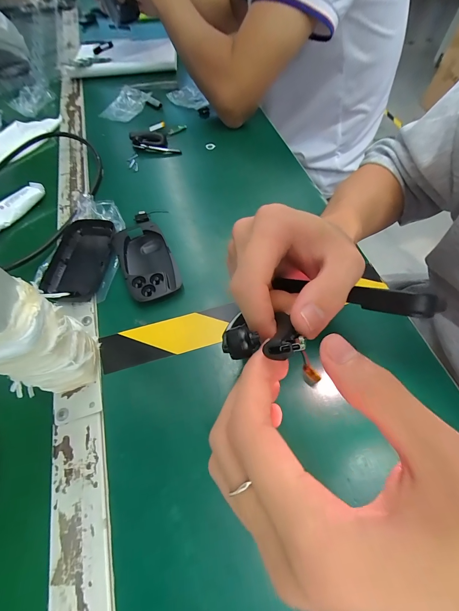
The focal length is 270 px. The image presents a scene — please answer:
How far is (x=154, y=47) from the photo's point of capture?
0.62 metres

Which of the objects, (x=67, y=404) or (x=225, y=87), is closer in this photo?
(x=67, y=404)

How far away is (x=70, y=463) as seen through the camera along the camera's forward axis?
0.22m

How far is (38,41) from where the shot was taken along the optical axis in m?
0.67

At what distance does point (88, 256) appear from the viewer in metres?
0.32

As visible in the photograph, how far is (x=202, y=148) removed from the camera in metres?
0.42

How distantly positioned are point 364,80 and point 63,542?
2.498ft

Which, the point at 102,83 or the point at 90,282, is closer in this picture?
the point at 90,282

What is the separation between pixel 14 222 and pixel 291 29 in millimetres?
444

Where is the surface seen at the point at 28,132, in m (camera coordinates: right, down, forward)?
(-0.352, -0.304, 0.476)

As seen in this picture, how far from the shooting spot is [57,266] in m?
0.31

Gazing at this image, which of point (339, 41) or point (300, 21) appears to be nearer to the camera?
point (300, 21)

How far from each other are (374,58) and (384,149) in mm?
294

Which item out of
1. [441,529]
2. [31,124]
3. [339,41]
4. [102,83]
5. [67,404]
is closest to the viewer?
[441,529]

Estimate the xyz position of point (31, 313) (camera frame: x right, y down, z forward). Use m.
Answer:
(-0.123, 0.005, 0.169)

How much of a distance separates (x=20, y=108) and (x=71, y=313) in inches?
19.09

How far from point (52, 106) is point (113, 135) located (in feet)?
0.73

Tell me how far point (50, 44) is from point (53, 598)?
1016 millimetres

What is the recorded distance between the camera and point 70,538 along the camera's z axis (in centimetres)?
19.3

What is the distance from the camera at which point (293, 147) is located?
615mm

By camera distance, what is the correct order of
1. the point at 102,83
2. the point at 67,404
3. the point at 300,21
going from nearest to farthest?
the point at 67,404 → the point at 300,21 → the point at 102,83

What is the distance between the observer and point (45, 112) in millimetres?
541

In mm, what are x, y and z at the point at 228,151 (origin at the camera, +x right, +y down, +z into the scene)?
(-2, -247, 437)
